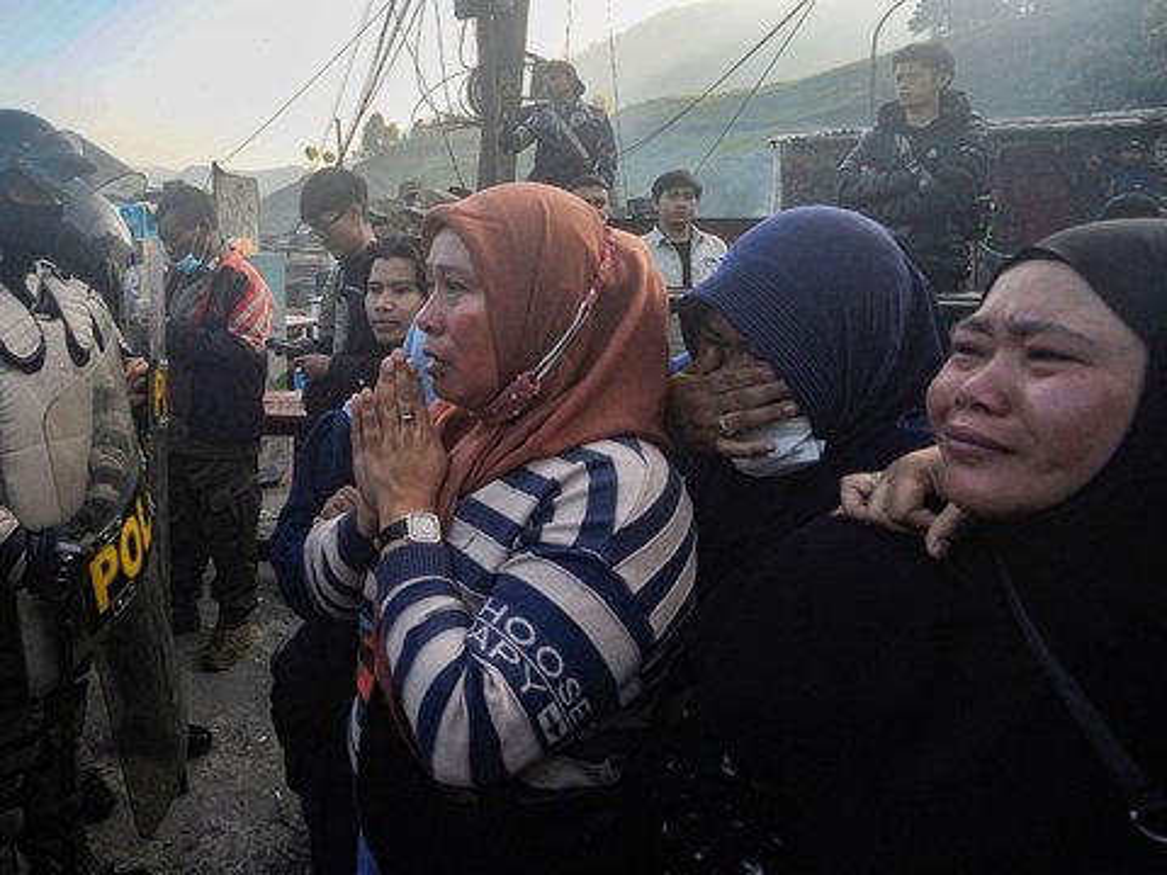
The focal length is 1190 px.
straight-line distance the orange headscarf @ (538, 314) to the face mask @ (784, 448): 0.33 m.
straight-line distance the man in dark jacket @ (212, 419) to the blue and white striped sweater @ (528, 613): 2.46 m.
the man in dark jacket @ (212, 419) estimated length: 1.40 m.
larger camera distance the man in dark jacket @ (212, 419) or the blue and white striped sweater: The man in dark jacket.
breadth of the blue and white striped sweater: 0.44 m.
